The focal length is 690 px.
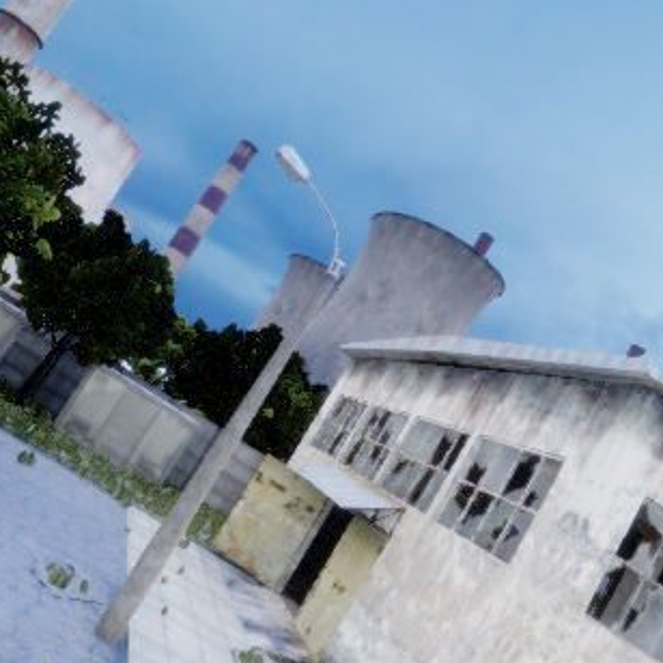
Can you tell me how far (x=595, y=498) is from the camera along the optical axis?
14053 mm

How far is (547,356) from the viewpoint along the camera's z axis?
1705cm

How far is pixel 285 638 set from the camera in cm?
2028

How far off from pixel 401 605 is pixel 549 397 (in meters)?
6.23

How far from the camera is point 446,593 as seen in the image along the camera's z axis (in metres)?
16.1

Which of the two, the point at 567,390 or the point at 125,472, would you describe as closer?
the point at 567,390

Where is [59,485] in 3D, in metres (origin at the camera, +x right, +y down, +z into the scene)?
(-8.80, 4.92, 21.47)

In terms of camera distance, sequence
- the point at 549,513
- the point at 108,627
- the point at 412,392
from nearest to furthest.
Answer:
1. the point at 108,627
2. the point at 549,513
3. the point at 412,392

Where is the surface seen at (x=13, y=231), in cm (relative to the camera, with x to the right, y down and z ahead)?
(-814, -256, 1676)

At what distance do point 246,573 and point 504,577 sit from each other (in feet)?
46.2

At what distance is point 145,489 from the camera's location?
27976mm

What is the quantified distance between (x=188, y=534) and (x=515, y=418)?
12.3 meters

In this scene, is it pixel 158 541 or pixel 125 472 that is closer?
pixel 158 541

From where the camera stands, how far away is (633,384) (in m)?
14.9

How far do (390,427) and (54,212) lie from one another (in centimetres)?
1966

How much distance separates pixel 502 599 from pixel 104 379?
2048 cm

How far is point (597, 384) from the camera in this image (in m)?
16.0

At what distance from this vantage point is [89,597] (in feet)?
47.6

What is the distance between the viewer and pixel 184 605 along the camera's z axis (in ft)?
59.8

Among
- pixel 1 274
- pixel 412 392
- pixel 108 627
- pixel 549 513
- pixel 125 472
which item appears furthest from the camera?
pixel 1 274

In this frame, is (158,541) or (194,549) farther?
(194,549)

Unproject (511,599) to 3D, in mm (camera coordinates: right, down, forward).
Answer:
(3471, 5296, 14292)

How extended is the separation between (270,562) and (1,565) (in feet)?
41.5
